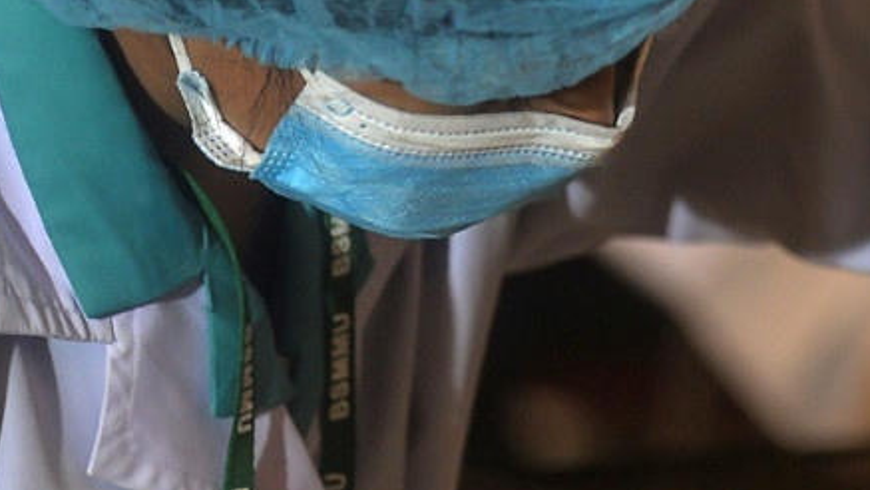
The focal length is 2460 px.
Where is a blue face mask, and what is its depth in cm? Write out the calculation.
Pixel: (403, 156)
Endpoints: (192, 136), (594, 164)
Apparent span = sqrt((594 - 192)^2 + (164 - 136)^2) = 403 px
True span: about 13.1 cm
Distance = focal length * true span / apparent span = 2460 * 13.1 / 403 = 80.0 cm
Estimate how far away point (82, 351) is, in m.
0.873
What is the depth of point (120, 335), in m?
0.864
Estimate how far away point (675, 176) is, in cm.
105.1
